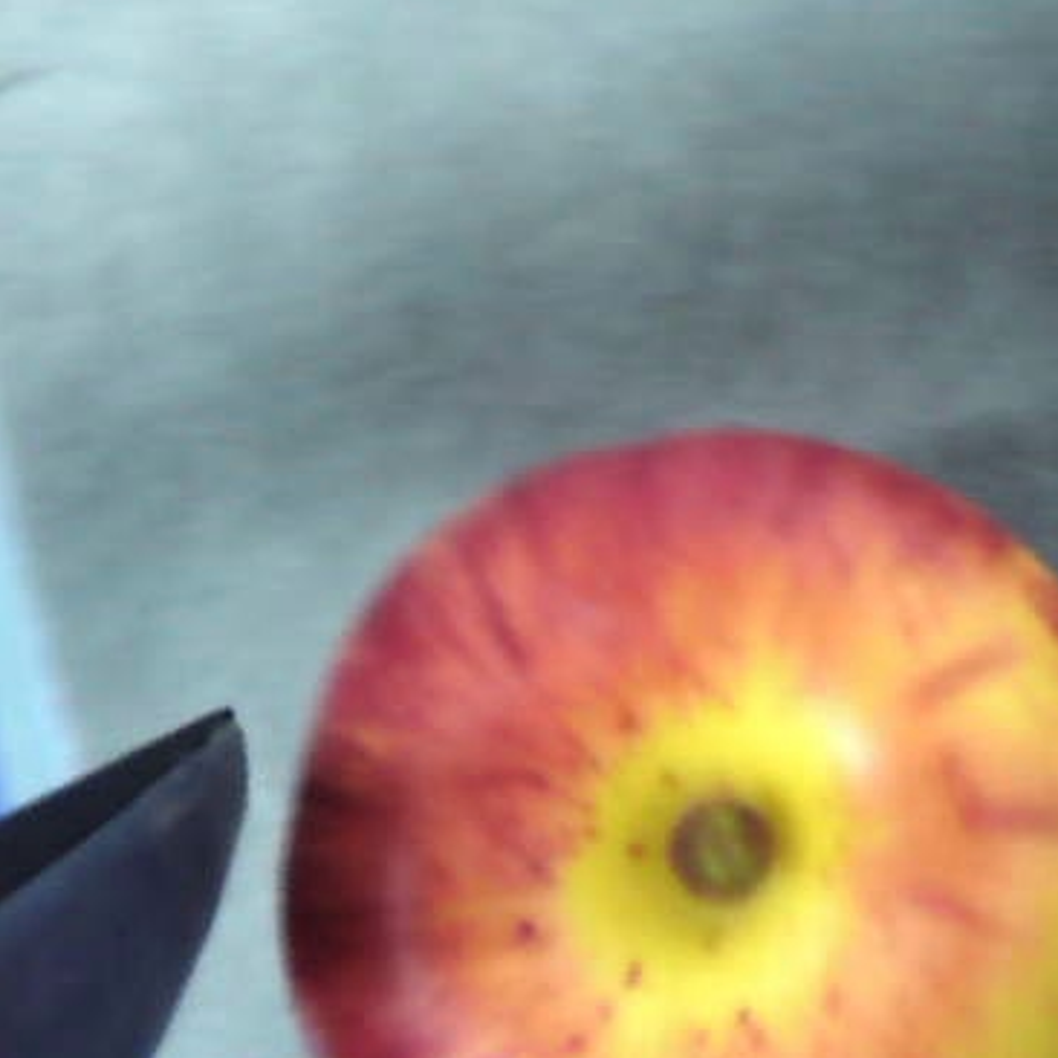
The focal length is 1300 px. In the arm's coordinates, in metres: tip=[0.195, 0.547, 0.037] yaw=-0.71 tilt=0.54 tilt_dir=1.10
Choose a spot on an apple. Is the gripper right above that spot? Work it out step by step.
Apple: pixel (729, 764)
Spot straight below the gripper: (710, 744)
Gap right in the image ≈ 0.006 m
Gap up in the image ≈ 0.000 m
Image right, in the arm's axes = (cos(yaw), sin(yaw)) = (cos(-0.71), sin(-0.71)) = (0.758, -0.652)
Image up, in the arm's axes = (-sin(yaw), cos(yaw)) = (0.652, 0.758)
Move = gap right · image right + gap up · image up = 0.006 · (0.758, -0.652) + 0.000 · (0.652, 0.758) = (0.005, -0.004) m
Target = tip + move = (0.195, 0.547) + (0.005, -0.004) = (0.200, 0.543) m
Distance to move = √(0.005² + (-0.004)²) = 0.006 m
Lined up (within 0.02 m)? 0.006 < 0.02, so yes
